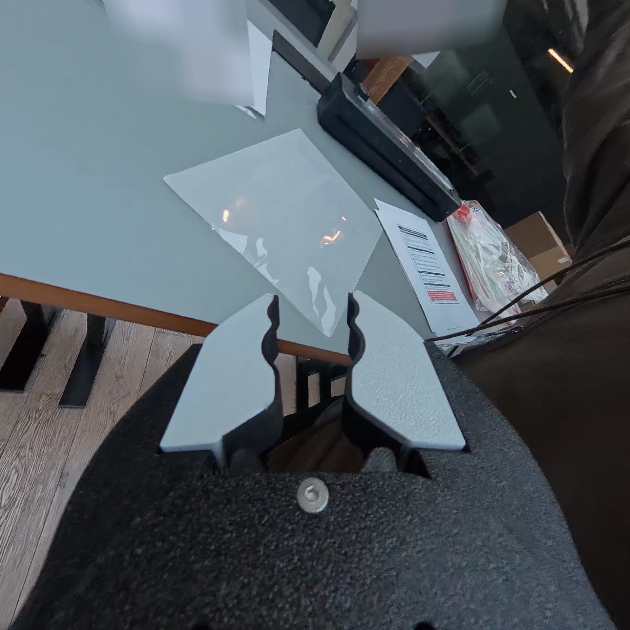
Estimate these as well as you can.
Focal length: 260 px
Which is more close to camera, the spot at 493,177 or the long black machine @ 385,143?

long black machine @ 385,143

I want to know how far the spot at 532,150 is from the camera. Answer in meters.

4.565

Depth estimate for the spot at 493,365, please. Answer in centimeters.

25.4

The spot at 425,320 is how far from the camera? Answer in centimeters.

44.5

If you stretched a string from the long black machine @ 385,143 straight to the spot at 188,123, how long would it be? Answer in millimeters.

386

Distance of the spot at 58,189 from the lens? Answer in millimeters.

186

